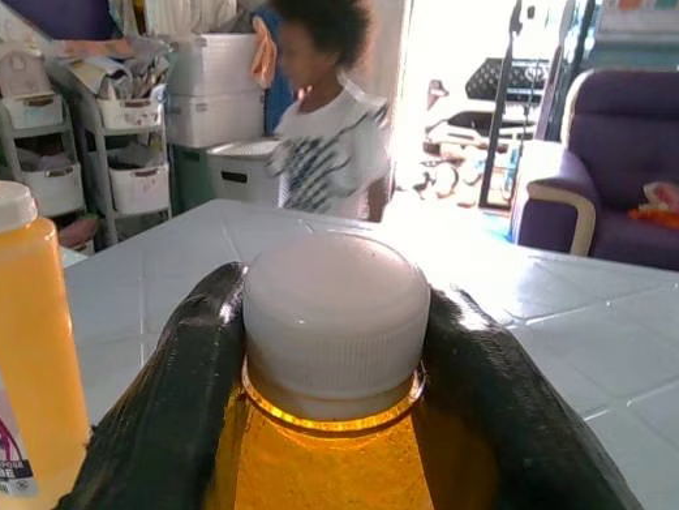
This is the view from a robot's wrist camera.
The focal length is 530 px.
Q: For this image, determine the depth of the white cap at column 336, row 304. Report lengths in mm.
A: 73 mm
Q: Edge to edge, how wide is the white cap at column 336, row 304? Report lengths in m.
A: 0.026 m
